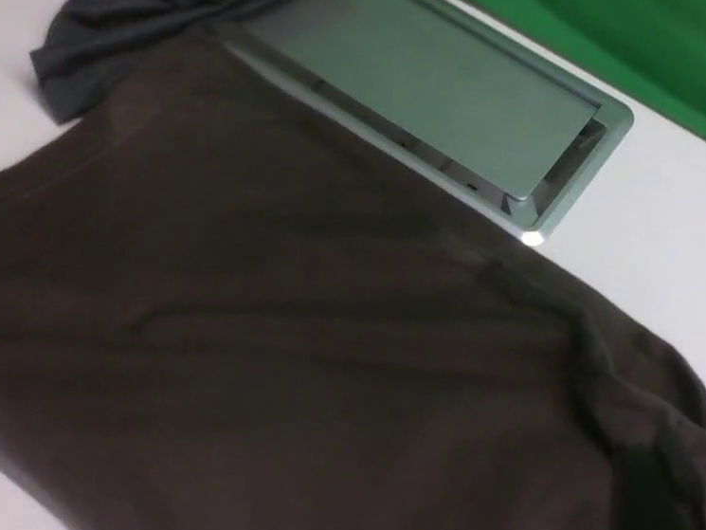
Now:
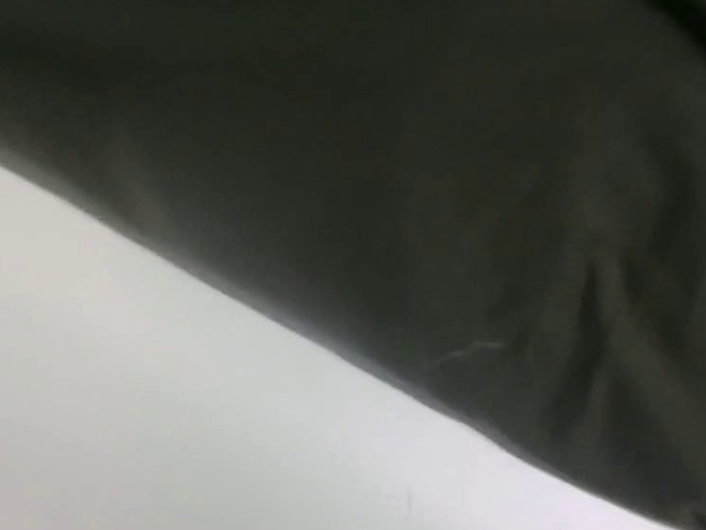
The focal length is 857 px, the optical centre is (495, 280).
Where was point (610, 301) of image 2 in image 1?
out of view
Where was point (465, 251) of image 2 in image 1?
out of view
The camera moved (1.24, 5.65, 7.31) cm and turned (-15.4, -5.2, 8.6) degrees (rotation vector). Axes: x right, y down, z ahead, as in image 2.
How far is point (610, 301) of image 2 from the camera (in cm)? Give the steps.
In image 1: out of view, so can't triangulate
Depth ≈ 31.7 cm
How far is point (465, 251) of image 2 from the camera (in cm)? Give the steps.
In image 1: out of view, so can't triangulate
Depth ≈ 32.0 cm
